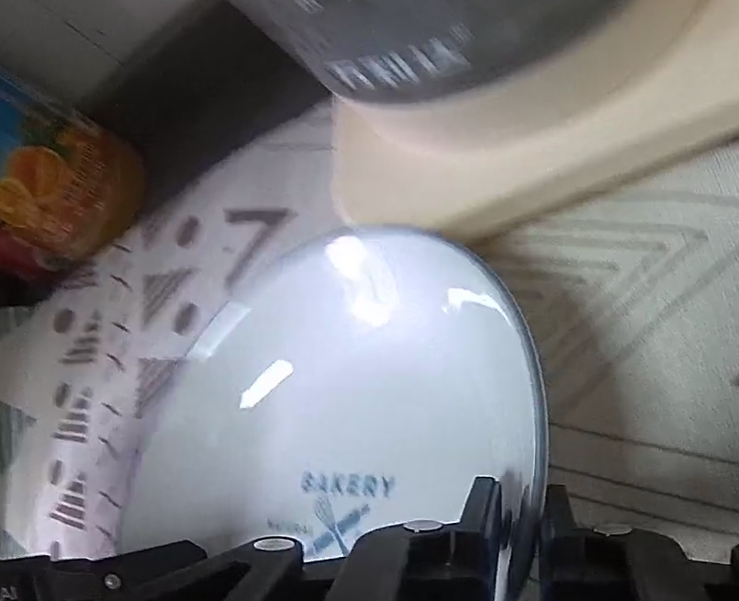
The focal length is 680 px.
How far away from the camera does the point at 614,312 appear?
0.18m

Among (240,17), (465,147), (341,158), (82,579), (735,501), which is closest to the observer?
(735,501)

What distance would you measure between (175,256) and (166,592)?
0.26 metres

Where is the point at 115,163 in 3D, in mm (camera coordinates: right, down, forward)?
(-148, -78, 368)

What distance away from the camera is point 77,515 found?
311 mm

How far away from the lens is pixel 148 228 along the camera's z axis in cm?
35.1

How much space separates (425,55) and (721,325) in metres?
0.10

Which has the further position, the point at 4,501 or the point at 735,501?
the point at 4,501

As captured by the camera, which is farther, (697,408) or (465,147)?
(465,147)

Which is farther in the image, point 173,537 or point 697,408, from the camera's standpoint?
point 173,537

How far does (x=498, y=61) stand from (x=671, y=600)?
13.3cm

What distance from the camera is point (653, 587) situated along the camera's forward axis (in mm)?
73

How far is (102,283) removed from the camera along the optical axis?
1.198ft

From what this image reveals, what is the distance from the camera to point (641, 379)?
0.549 feet

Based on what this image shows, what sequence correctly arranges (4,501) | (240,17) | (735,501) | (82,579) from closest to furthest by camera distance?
(735,501) → (82,579) → (240,17) → (4,501)

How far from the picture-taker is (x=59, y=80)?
378 millimetres

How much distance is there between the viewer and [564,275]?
192mm

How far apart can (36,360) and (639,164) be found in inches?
14.47

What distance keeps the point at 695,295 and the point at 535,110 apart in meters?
0.07

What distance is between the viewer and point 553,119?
0.18 m

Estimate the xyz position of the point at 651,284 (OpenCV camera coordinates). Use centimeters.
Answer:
(7.6, -0.5, 17.5)

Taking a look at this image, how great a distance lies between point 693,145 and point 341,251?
0.10 metres

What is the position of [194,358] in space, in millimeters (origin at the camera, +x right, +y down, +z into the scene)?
(-59, 19, 224)
